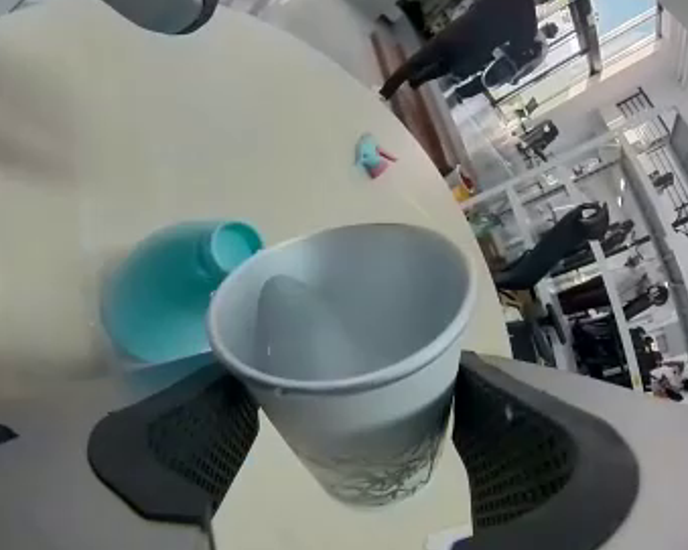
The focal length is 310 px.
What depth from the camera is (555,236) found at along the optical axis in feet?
4.097

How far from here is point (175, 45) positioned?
258mm

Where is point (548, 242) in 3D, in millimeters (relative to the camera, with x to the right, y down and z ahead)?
(954, -117, 1271)

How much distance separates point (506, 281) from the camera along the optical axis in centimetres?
140.7

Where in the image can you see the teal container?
(161, 293)

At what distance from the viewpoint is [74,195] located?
17.9cm

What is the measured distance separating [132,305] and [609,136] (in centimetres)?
220.6

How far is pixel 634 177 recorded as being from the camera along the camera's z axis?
1.430m

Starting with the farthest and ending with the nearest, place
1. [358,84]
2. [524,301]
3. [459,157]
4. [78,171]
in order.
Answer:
[459,157]
[524,301]
[358,84]
[78,171]

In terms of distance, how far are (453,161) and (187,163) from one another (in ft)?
9.369

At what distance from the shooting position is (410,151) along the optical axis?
1.986 ft

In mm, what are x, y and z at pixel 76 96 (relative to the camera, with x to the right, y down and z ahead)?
(-230, -137, 181)

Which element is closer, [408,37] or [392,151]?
[392,151]

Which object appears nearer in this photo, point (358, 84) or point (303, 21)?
point (358, 84)

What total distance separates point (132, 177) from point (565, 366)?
2.157 metres

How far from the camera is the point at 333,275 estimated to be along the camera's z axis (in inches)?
3.99

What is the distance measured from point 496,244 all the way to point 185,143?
8.098 ft

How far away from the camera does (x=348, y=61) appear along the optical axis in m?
2.278

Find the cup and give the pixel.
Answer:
(350, 339)
